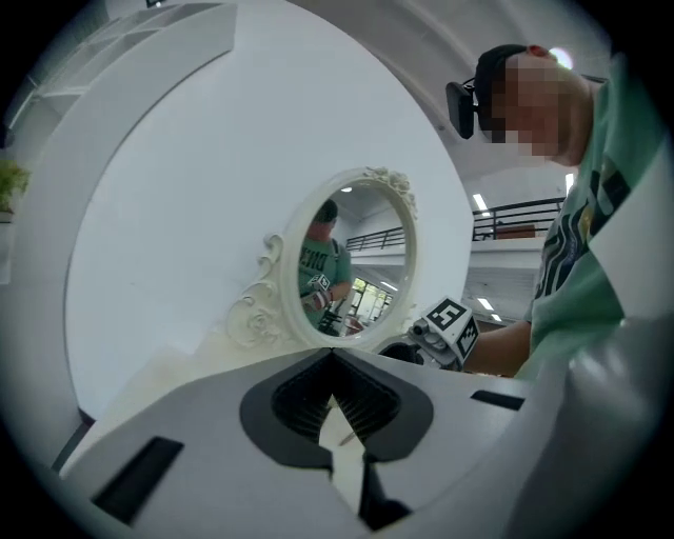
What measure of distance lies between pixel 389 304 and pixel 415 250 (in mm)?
257

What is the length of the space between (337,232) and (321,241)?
69 millimetres

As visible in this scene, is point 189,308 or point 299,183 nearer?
point 189,308

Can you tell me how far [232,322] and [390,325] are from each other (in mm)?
533

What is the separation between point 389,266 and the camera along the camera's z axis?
629 mm

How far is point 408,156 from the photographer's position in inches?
24.22

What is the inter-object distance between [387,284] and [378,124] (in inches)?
27.83

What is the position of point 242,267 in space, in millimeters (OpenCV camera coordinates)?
(-240, -4, 377)

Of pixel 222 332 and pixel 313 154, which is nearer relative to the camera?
pixel 222 332

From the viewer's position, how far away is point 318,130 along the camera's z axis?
445 millimetres

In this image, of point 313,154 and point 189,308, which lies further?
point 313,154

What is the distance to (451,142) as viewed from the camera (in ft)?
9.95

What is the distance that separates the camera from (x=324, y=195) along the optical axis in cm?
44.6

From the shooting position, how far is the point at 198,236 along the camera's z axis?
0.33 meters

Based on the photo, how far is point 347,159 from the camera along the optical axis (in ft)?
1.58

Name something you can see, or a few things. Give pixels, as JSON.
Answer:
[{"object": "oval mirror", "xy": [358, 257]}]

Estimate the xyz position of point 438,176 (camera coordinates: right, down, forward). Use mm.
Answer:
(603, -548, 757)

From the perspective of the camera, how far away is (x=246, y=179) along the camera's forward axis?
1.224 ft
